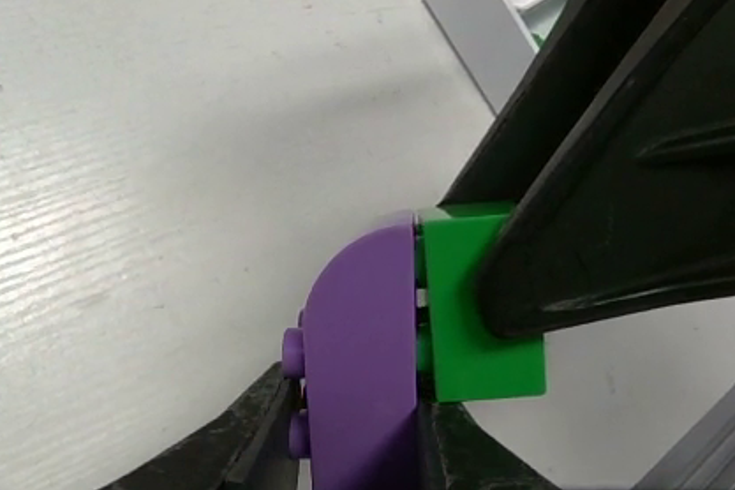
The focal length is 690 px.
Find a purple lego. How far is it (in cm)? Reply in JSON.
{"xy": [355, 342], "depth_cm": 11.7}
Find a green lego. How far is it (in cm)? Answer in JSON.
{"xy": [476, 365], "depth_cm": 12.0}
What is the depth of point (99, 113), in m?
0.26
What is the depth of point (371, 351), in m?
0.12
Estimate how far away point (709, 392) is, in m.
0.44
